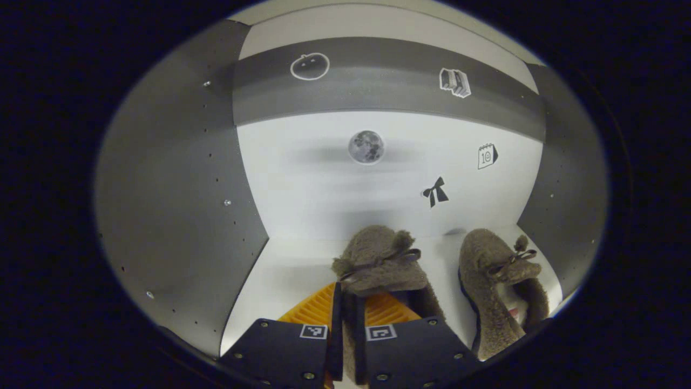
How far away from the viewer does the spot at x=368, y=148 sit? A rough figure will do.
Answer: 0.19 metres
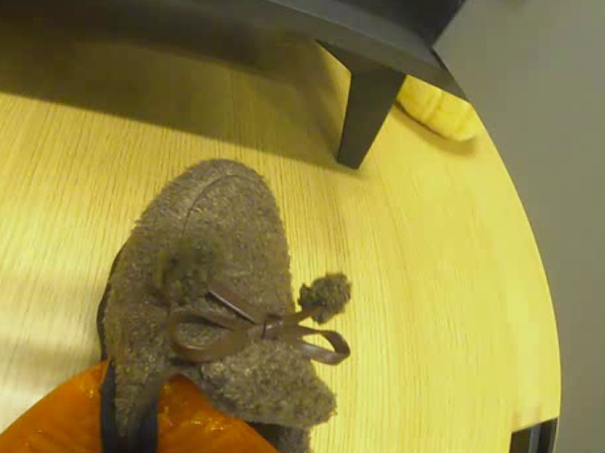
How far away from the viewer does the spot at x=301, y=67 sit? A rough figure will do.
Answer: 0.39 metres
